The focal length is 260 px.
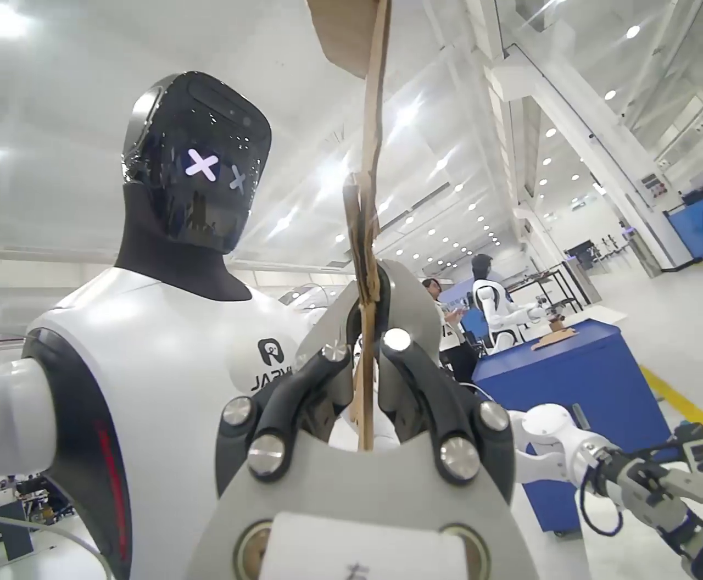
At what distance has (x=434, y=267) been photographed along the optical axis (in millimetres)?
7165

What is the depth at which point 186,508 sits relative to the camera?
0.612 feet

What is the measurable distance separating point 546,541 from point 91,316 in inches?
74.08

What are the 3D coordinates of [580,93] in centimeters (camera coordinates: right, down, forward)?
(327.0, -281.6, 377.0)

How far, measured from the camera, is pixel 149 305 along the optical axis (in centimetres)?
25.0

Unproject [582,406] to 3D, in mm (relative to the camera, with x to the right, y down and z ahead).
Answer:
(898, 515, 1049)

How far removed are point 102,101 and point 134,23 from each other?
870 millimetres

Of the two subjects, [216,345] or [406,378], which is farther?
[216,345]

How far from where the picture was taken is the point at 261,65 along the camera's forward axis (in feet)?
9.227

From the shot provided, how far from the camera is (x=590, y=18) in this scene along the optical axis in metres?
3.352

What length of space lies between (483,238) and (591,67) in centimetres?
392.0

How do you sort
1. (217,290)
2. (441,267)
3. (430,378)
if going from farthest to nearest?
(441,267) > (217,290) > (430,378)

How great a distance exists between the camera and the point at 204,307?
276 millimetres

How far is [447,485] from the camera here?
0.178ft

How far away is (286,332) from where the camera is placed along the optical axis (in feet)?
1.084

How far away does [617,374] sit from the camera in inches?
39.42

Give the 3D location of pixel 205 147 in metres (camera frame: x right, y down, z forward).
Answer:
(-0.188, -0.160, 0.305)

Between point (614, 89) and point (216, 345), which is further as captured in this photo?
point (614, 89)

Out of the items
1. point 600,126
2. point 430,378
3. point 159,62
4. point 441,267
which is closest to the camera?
point 430,378

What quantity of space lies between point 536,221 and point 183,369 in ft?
25.872

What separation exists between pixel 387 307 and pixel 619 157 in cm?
556.2

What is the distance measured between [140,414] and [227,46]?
368.4cm

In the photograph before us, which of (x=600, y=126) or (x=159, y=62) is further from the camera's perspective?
(x=600, y=126)
